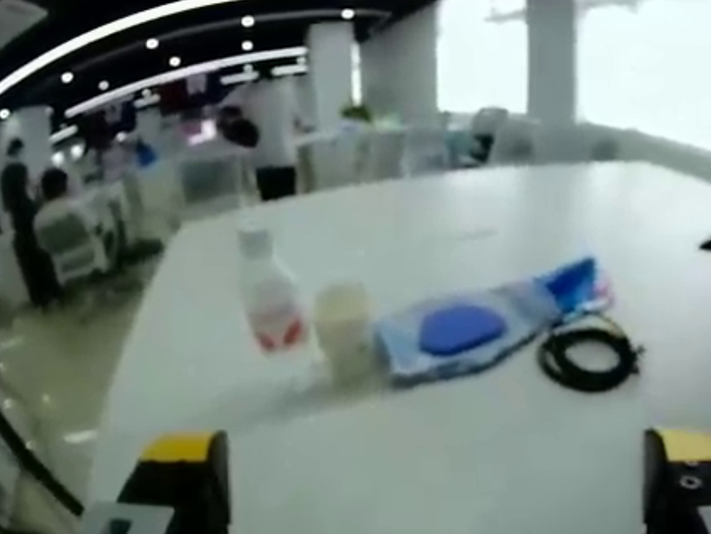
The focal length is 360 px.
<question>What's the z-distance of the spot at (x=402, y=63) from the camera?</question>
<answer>5.02 m</answer>
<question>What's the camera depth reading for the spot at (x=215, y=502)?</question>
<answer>0.07 m</answer>
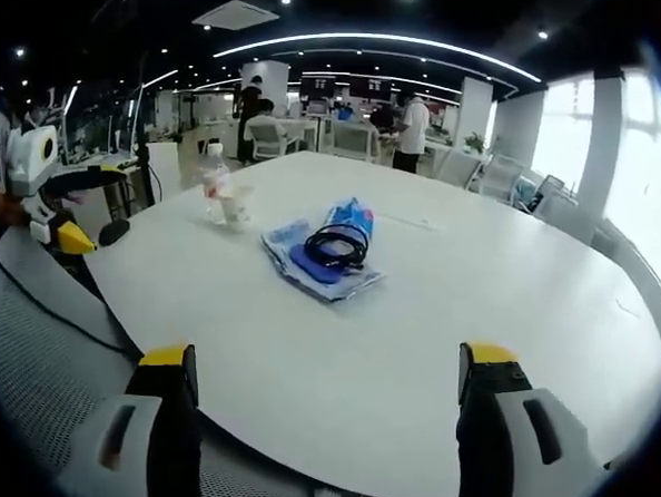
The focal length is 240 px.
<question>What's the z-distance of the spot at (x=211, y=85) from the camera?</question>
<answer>4.77 m</answer>
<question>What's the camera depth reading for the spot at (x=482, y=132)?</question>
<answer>4.21 m</answer>
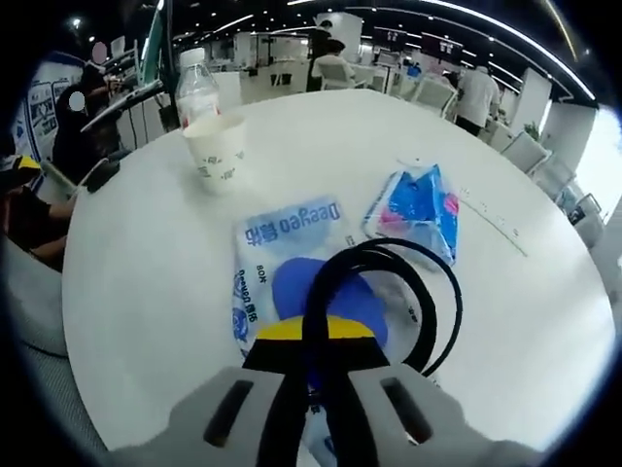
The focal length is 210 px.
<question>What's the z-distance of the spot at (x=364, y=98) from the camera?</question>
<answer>0.62 m</answer>
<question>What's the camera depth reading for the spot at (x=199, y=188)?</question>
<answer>0.24 m</answer>
